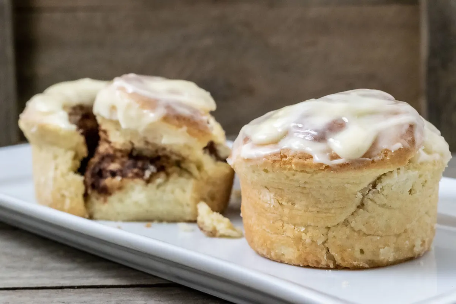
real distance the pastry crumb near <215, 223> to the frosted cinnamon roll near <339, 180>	6.6 cm
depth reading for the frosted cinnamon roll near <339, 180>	26.2 cm
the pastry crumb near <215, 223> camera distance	30.8 cm
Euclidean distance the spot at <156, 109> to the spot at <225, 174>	4.7 cm
